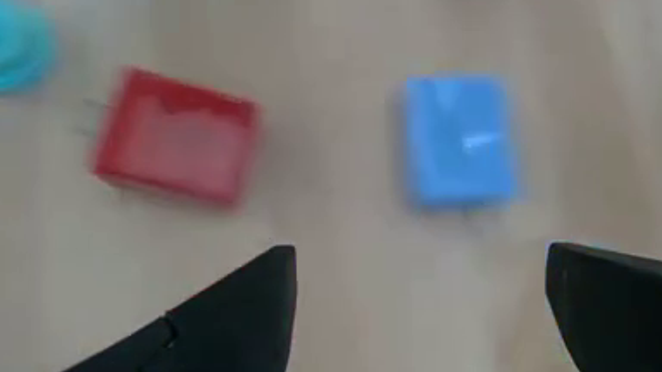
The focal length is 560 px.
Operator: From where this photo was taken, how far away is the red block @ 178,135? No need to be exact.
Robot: approx. 0.23 m
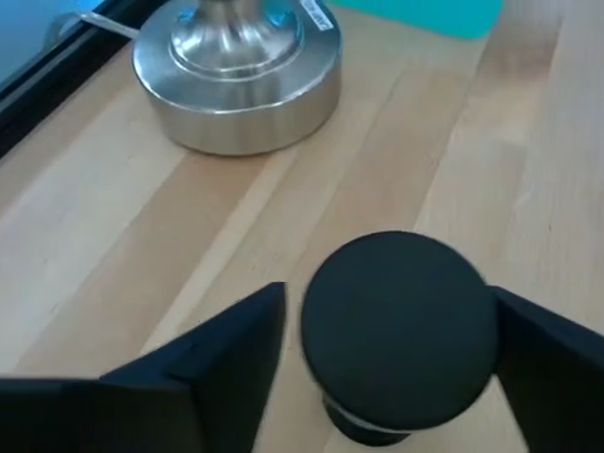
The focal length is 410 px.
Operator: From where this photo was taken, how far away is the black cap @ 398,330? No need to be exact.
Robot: approx. 0.09 m
